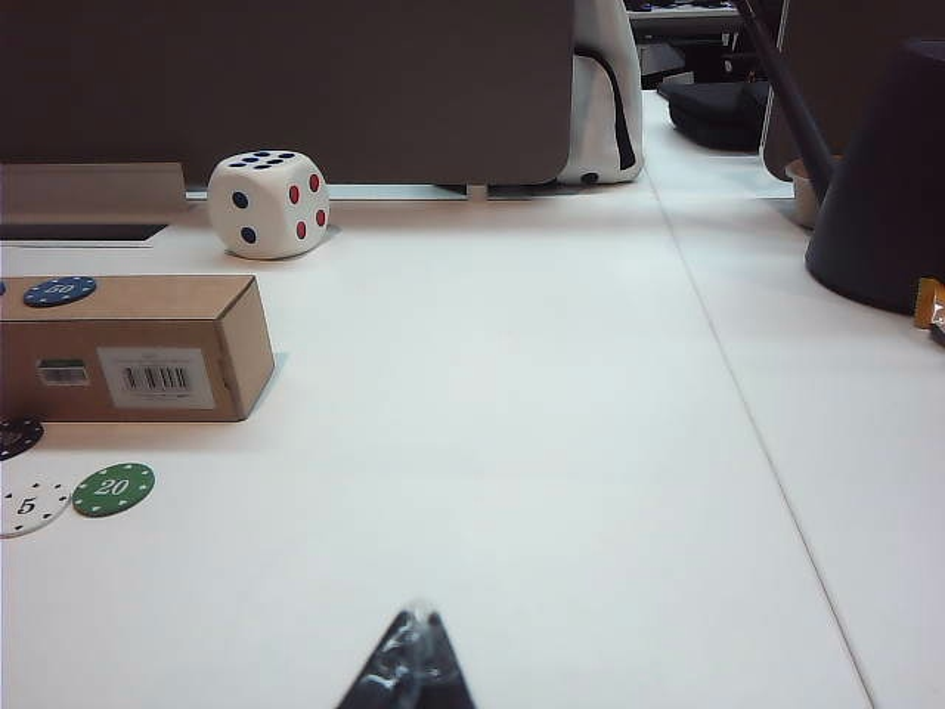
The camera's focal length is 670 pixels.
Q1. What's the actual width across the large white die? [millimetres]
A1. About 106 millimeters, judging by the image.

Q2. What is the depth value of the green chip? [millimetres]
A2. 347 millimeters, roughly.

